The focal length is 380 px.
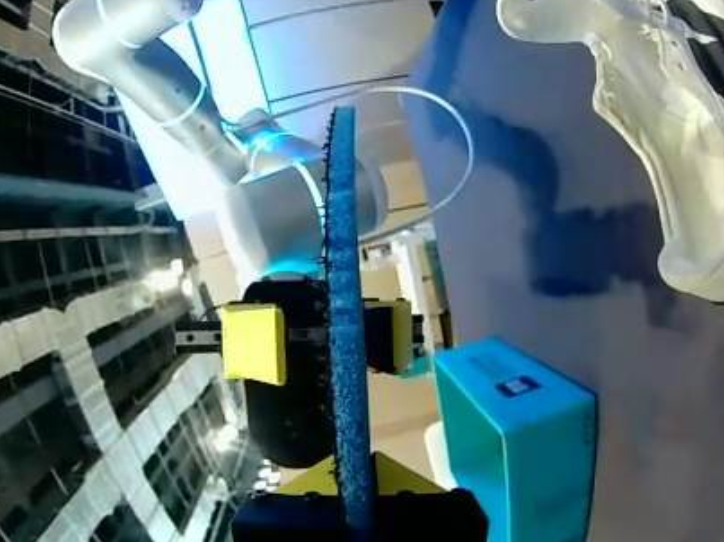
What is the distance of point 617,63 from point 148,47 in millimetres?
481

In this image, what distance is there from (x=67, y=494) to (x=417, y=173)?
485.0 cm

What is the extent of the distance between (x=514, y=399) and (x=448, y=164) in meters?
0.529

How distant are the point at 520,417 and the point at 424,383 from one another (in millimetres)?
2215

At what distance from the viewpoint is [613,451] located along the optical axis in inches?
14.13

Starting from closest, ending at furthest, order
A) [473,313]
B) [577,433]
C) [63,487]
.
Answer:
[577,433] < [473,313] < [63,487]

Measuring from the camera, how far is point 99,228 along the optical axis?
465.9 cm

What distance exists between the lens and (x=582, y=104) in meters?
0.322

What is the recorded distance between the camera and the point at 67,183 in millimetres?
3917

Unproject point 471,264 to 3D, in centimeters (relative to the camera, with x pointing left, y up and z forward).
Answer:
(-23.7, 1.6, 80.1)

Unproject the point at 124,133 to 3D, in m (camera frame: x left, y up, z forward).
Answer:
(4.012, 2.454, 5.285)

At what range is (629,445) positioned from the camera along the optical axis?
326 mm

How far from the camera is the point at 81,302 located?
4.022m

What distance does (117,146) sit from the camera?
513.6 cm

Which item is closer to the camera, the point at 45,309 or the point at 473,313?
the point at 473,313

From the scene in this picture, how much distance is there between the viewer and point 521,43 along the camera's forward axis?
15.22 inches

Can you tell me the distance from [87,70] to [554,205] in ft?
2.019

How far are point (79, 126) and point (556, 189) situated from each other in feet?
20.860

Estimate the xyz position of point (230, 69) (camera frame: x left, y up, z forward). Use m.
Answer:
(0.560, 0.890, 1.416)

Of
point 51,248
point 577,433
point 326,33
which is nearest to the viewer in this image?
point 577,433

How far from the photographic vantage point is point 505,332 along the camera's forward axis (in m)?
0.684

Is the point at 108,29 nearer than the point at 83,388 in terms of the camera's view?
Yes
